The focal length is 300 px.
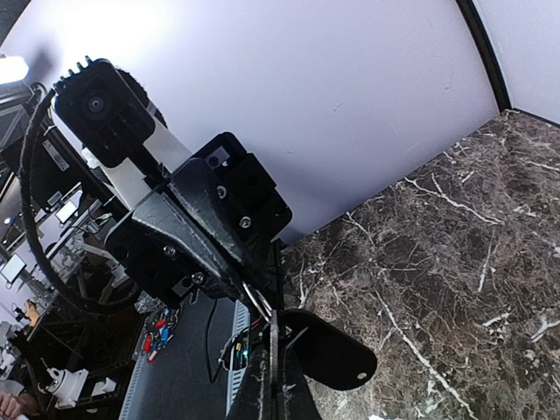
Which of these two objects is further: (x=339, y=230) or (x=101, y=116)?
(x=339, y=230)

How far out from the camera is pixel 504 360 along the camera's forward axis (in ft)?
0.819

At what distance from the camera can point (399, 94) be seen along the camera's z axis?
24.43 inches

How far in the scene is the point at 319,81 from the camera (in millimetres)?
610

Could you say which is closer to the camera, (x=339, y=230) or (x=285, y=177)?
(x=339, y=230)

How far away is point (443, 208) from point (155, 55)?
67.2cm

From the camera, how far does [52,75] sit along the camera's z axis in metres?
0.559

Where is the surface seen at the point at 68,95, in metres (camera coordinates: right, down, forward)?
(-0.095, -0.053, 0.111)

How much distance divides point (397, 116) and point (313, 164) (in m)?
0.234

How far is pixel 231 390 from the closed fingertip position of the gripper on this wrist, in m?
0.474

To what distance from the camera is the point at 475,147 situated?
555 mm

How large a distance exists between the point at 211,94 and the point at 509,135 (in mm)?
672

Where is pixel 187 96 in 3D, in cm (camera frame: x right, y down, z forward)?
(-18.6, -25.2, 61.5)

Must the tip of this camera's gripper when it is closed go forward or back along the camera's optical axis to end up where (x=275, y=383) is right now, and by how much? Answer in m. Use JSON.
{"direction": "back", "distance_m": 0.022}

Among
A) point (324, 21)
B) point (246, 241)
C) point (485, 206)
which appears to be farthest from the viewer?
point (324, 21)

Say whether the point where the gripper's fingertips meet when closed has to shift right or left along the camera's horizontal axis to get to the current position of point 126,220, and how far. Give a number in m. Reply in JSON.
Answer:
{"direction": "left", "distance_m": 0.077}

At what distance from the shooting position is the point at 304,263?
2.124 feet

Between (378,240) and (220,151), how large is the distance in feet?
1.504

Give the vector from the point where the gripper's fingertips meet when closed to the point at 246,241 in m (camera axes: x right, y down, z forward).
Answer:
(-0.014, -0.036, 0.065)

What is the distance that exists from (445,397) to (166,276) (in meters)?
0.340

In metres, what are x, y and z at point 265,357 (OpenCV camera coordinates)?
(-0.002, 0.045, 0.084)

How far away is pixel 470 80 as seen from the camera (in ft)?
1.950

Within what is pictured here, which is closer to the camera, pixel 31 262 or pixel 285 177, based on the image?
pixel 285 177

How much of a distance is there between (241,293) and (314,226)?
0.680 meters

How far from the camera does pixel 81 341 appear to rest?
8.600ft

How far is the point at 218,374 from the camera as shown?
523 mm

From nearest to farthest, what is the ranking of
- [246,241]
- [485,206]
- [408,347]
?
1. [246,241]
2. [408,347]
3. [485,206]
